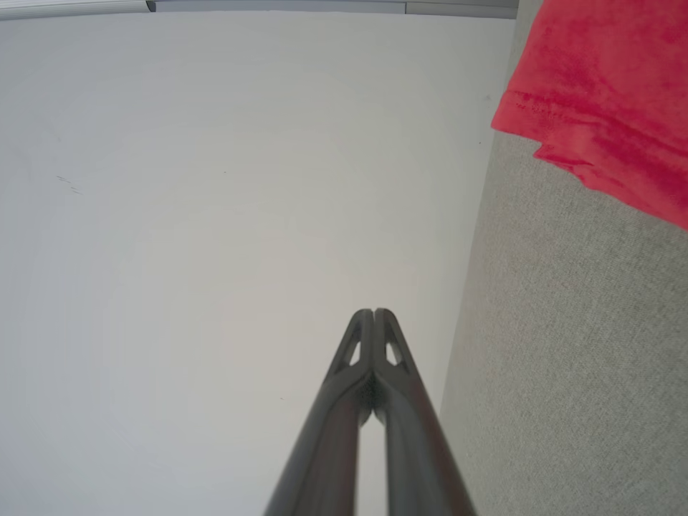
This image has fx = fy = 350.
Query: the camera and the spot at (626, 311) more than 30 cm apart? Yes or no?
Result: No.
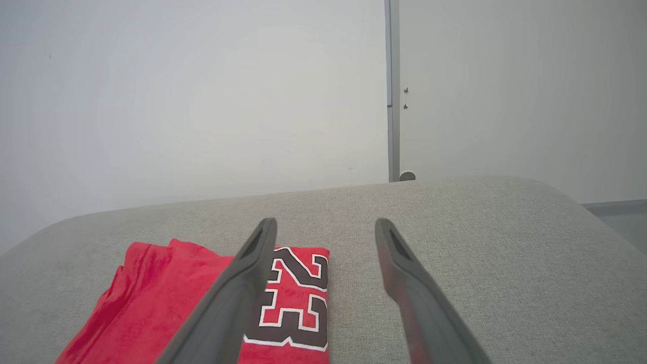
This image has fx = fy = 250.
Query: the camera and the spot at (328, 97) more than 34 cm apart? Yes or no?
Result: Yes.
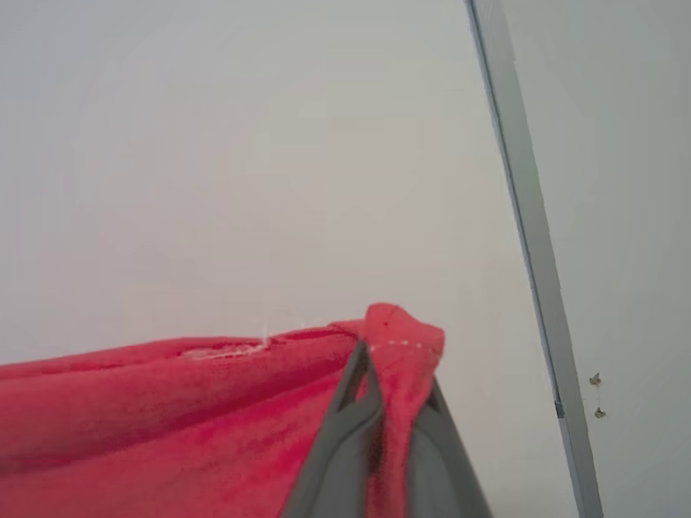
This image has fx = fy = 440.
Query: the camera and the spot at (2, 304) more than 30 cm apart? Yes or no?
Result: Yes.
